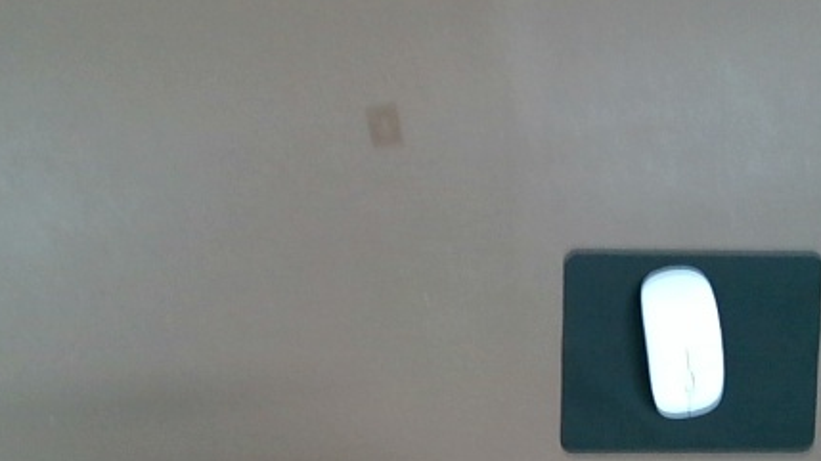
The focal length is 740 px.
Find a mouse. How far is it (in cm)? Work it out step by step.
Location: (682, 329)
Opposite edges: (675, 266), (691, 418)
Size in the image = √((691 - 675)² + (418 - 266)²) = 153 px
Real size ≈ 11.9 cm
Distance from the camera = focal length × real size / size in the image = 740 × 11.9 / 153 = 57.6 cm
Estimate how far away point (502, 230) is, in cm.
57.7
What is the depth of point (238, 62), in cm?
55.9
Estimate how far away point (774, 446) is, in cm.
59.9
